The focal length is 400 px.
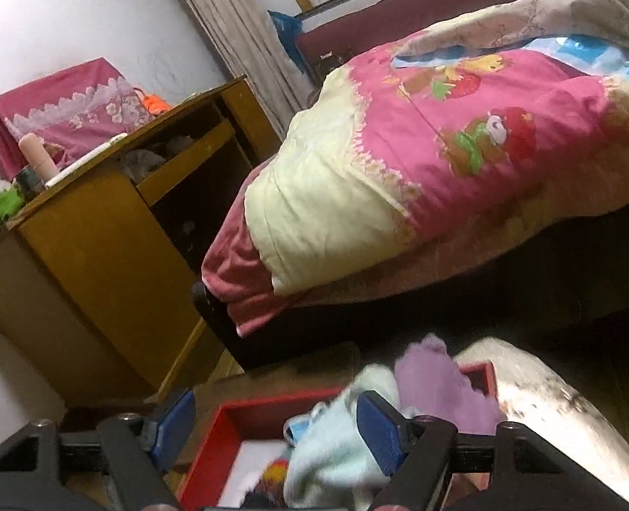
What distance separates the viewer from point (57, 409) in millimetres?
952

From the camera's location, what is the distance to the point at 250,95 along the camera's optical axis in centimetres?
166.0

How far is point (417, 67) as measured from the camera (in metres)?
0.758

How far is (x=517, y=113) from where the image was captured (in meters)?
0.350

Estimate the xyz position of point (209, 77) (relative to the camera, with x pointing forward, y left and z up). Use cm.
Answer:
(244.4, 67.5, 122.6)

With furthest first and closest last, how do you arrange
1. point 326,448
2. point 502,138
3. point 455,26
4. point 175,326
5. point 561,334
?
point 175,326
point 455,26
point 561,334
point 502,138
point 326,448

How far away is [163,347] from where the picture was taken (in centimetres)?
87.6

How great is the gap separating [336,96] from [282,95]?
1.782m

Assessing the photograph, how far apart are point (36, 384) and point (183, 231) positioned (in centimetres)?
77.3

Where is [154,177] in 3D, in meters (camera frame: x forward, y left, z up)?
(0.991, 0.420, 0.218)

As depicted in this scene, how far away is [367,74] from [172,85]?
149.8 centimetres

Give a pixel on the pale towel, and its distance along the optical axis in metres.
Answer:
(330,452), 0.239 metres

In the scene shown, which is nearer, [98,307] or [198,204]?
[98,307]

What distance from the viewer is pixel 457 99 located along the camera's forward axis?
0.401m

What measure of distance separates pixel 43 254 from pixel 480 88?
2.541 ft

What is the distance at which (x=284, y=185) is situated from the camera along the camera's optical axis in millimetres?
480

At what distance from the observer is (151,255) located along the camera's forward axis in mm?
914

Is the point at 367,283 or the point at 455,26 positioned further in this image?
the point at 455,26
